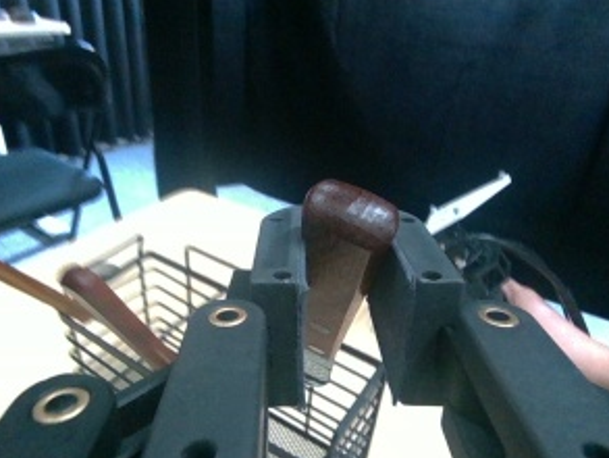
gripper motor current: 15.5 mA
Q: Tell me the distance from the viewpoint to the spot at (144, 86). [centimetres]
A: The camera sees the spot at (144, 86) at a depth of 257.1 cm.
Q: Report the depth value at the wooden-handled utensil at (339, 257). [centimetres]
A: Judging by eye, the wooden-handled utensil at (339, 257) is 9.3 cm from the camera.
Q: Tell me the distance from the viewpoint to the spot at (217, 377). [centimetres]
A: Relative to the camera, the spot at (217, 377) sits at a depth of 5.8 cm.
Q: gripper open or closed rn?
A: Closed on a wooden handle
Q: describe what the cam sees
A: A black gripper holds a wooden-handled item over a black wire basket on a light table, with a chair and dark curtains behind.
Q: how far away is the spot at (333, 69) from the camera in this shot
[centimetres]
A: The depth of the spot at (333, 69) is 140.0 cm.
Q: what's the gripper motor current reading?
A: 15.5 mA
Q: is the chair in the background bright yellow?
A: No, the chair is dark, with a dark blue-green seat.
